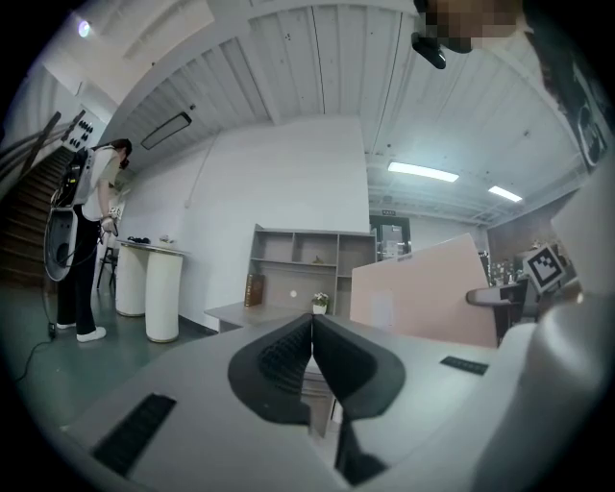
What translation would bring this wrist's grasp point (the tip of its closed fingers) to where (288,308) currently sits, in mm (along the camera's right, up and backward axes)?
(-155, -403, -880)

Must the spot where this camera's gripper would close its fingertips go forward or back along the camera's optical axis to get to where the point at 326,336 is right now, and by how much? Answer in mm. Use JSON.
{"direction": "back", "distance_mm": 20}

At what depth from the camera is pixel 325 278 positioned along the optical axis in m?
1.035

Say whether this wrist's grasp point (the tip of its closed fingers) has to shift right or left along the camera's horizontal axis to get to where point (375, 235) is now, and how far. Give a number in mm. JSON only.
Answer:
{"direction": "right", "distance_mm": 434}

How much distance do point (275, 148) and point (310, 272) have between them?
4.425 ft

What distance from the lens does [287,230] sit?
1.010 metres

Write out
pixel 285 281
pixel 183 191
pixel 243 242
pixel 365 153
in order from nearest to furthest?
pixel 285 281 < pixel 243 242 < pixel 183 191 < pixel 365 153

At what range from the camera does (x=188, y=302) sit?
1.151 m

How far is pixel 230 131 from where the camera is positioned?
1.607 m

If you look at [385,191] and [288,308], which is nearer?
[288,308]

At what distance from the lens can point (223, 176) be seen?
140.3 centimetres

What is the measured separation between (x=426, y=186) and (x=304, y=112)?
8.954 feet

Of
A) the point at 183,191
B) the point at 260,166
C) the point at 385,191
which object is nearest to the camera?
the point at 260,166

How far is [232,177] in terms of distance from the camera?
4.517ft

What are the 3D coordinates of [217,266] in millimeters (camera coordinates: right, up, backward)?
(-827, -191, -1182)

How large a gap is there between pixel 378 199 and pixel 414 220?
1.423 meters

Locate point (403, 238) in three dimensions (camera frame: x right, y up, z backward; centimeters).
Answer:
(254.8, 18.6, -355.2)

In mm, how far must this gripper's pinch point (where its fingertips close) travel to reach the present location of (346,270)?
960

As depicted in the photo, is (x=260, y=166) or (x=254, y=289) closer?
(x=254, y=289)

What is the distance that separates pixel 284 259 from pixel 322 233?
1.176 feet

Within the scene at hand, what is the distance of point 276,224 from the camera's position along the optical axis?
3.885ft

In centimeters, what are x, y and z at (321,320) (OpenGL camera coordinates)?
(0.9, -5.4, -9.8)

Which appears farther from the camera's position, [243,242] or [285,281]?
[243,242]

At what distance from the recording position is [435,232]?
10.718ft

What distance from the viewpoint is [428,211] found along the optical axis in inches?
125.98

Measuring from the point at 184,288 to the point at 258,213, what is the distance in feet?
3.580

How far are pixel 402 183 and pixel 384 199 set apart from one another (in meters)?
0.510
